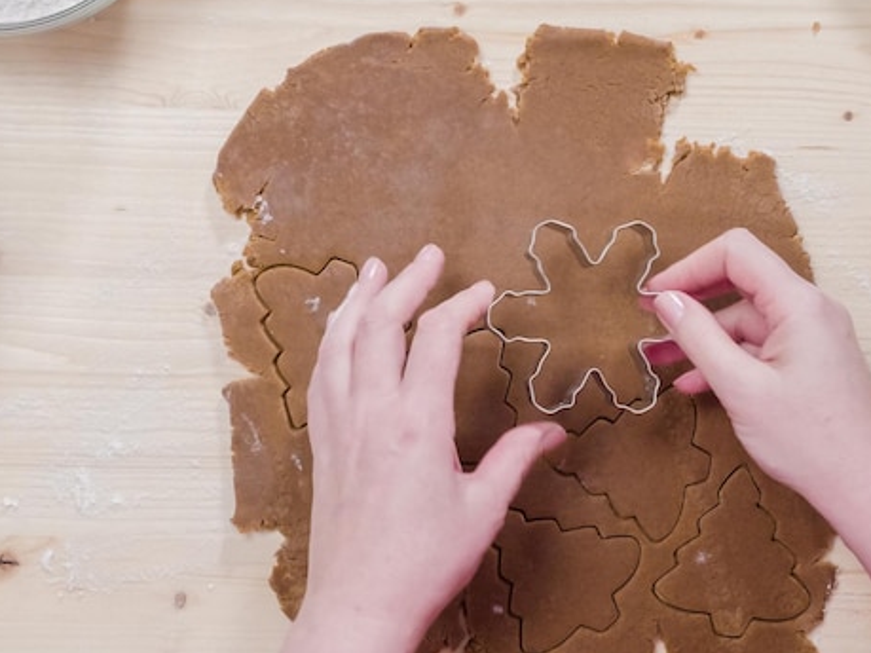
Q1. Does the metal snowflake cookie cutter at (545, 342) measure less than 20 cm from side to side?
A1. Yes.

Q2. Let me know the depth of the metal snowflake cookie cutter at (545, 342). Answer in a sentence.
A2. Seen from the camera, the metal snowflake cookie cutter at (545, 342) lies at a depth of 696 mm.

